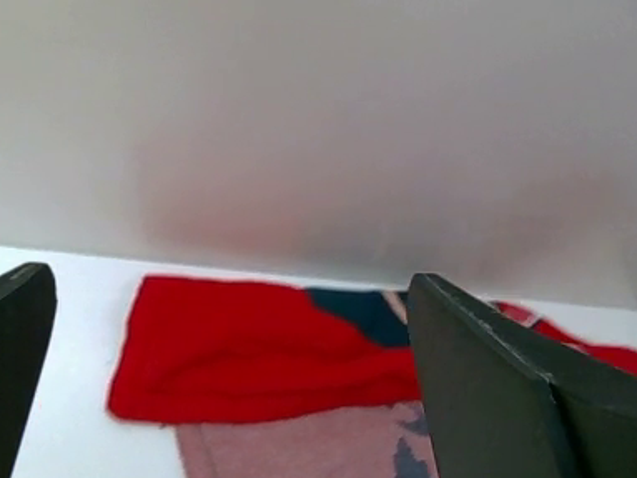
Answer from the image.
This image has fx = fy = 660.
What's the z-distance of pixel (x=142, y=342) from the camera (cm)?
=> Measured from the camera, pixel (x=142, y=342) is 49.5 centimeters away.
Find the depth of pixel (x=474, y=417). Use cm.
=> Looking through the camera, pixel (x=474, y=417) is about 10.8 centimeters away.
Where along the depth axis is pixel (x=489, y=109), counting from the camera (cm)?
=> Pixel (x=489, y=109) lies at roughly 45.4 centimeters from the camera.
what is distance between pixel (x=315, y=242) and pixel (x=301, y=80)
Use cm.
=> Measured point to point, pixel (x=315, y=242) and pixel (x=301, y=80) are 18.5 centimeters apart.
distance camera pixel (x=514, y=127)
Use cm.
=> Pixel (x=514, y=127) sits 47.2 centimeters from the camera.
